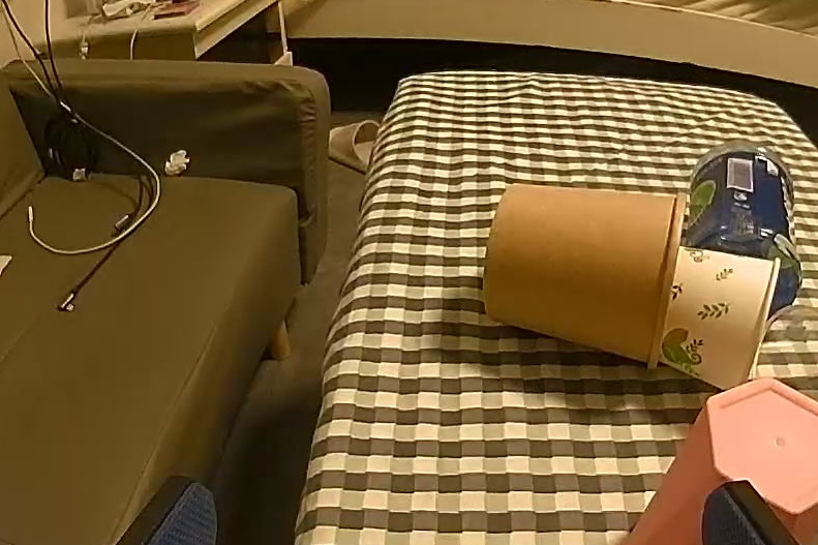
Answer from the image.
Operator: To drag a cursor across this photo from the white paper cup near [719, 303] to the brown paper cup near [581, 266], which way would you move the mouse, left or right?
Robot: left
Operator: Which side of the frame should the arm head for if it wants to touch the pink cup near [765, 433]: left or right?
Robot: right
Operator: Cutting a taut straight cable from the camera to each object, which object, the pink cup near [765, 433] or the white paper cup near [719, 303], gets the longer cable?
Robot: the white paper cup
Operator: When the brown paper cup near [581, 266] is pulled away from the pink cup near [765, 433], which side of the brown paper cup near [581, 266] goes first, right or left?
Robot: left
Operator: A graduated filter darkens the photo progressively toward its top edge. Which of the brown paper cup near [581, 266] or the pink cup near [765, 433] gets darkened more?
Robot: the brown paper cup
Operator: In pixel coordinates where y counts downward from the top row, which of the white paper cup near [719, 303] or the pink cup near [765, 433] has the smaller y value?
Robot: the white paper cup
